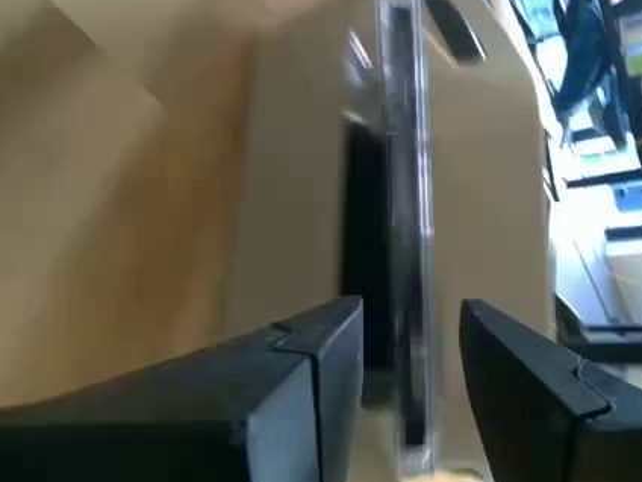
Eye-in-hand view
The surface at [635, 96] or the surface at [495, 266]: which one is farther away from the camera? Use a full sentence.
Of the surface at [635, 96] and the surface at [495, 266], the more remote from the camera is the surface at [635, 96].
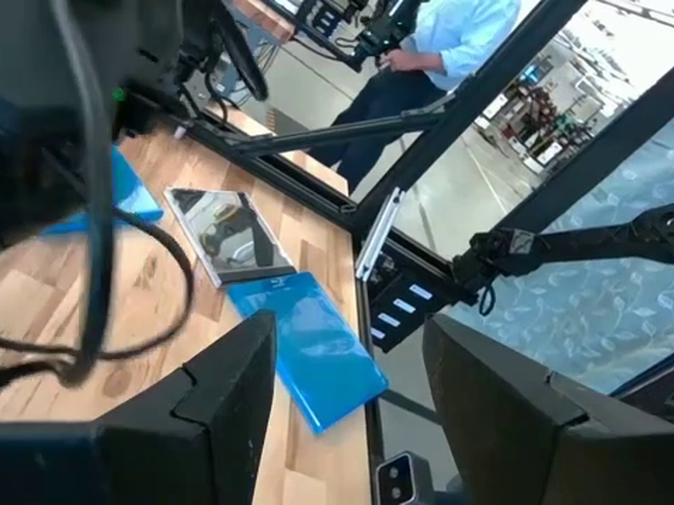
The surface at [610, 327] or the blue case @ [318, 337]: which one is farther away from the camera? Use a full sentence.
Of the surface at [610, 327] and the blue case @ [318, 337], the more remote from the camera is the surface at [610, 327].
